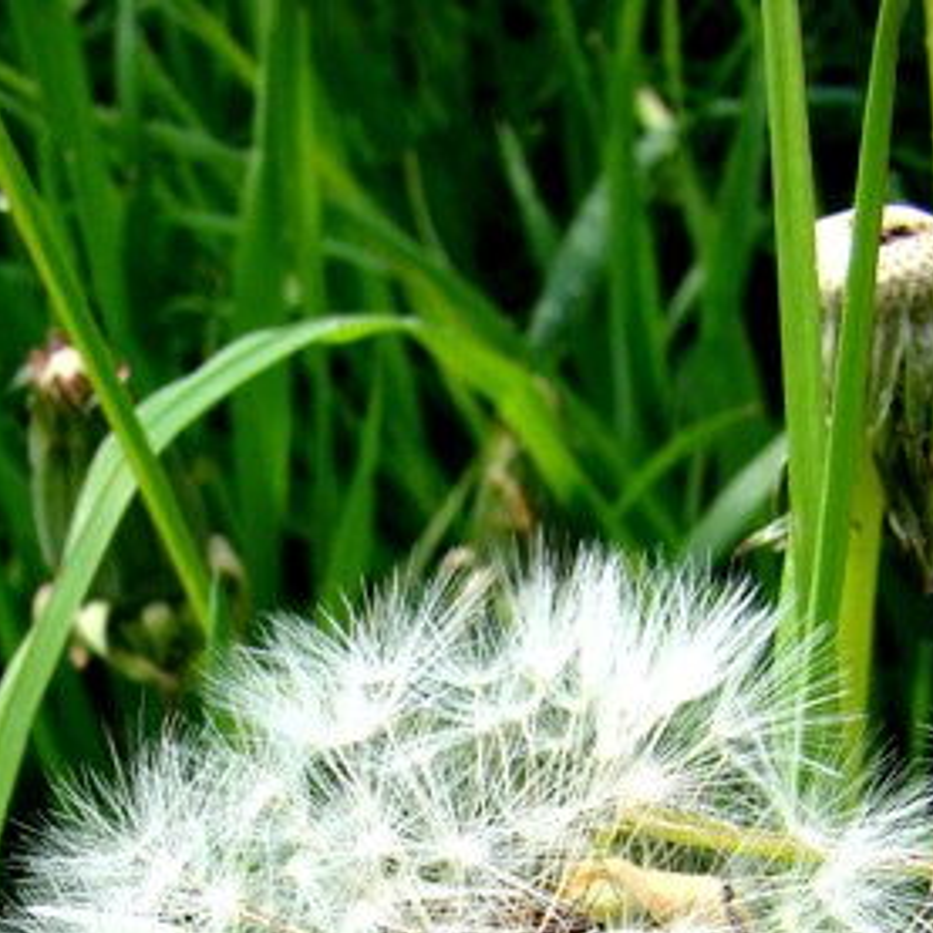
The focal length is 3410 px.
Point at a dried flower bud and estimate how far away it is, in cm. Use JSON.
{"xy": [901, 368], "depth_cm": 17.4}
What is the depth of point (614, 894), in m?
0.163
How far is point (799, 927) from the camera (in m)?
0.163
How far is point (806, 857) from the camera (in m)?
0.165
